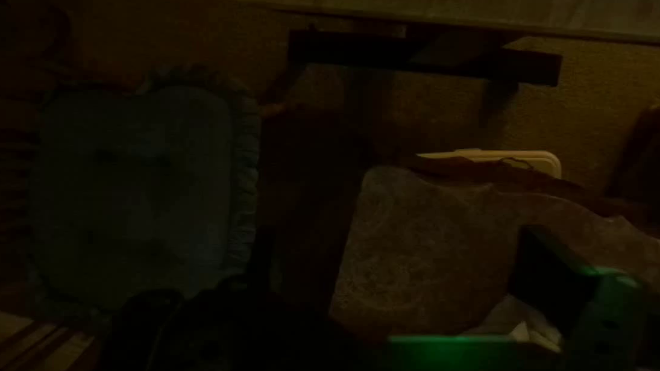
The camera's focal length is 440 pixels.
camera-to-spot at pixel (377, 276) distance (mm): 635
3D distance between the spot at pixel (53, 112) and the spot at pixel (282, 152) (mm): 541
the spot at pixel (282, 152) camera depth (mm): 1162
